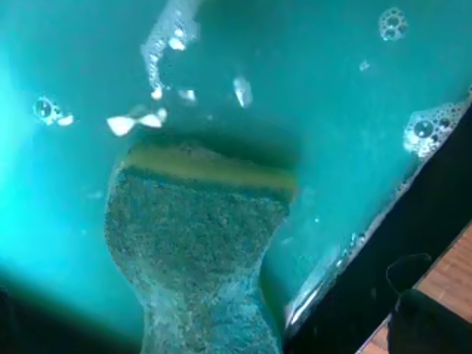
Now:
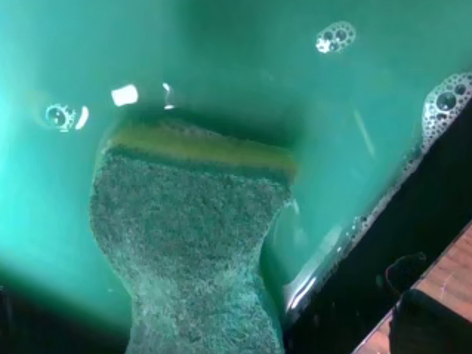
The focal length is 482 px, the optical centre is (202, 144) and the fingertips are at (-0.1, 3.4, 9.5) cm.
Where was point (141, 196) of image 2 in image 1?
[151, 213]
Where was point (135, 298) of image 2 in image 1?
[147, 309]
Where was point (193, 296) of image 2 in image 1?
[198, 308]
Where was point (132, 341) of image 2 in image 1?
[143, 350]
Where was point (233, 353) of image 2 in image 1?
out of view
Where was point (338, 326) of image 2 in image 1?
[335, 337]
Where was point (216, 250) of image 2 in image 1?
[220, 264]
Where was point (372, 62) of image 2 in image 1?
[368, 88]
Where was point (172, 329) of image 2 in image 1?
[179, 339]
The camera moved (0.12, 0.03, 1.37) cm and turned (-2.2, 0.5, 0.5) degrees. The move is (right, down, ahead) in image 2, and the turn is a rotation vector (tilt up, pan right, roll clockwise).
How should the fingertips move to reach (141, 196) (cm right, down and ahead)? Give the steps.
Match in image 1: (151, 213)
Lens distortion: small
With the camera's turn undone = (151, 213) rotated by (2.2, -0.5, -0.5) degrees = (148, 195)
Disparity in x = 148 - 141 = 7 px, too small to triangulate
Depth by eye ≈ 15.9 cm
Right of the camera = (x - centre x) · depth / focal length = (141 - 202) · 15.9 / 482 = -2.0 cm
Down from the camera = (y - centre y) · depth / focal length = (196 - 144) · 15.9 / 482 = 1.7 cm
From the fingertips = (right, down, depth) - fingertips = (-2.0, 1.7, 15.9) - (-0.1, 3.4, 9.5) = (-1.9, -1.7, 6.4) cm
Between the fingers? no
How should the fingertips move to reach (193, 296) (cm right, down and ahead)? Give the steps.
Match in image 1: (198, 308)
Lens distortion: small
With the camera's turn undone = (198, 308) rotated by (2.2, -0.5, -0.5) degrees = (195, 288)
Disparity in y = 288 - 296 = -8 px, too small to triangulate
Depth by eye ≈ 17.3 cm
Right of the camera = (x - centre x) · depth / focal length = (193 - 202) · 17.3 / 482 = -0.3 cm
Down from the camera = (y - centre y) · depth / focal length = (296 - 144) · 17.3 / 482 = 5.5 cm
From the fingertips = (right, down, depth) - fingertips = (-0.3, 5.5, 17.3) - (-0.1, 3.4, 9.5) = (-0.2, 2.1, 7.8) cm
Between the fingers? no
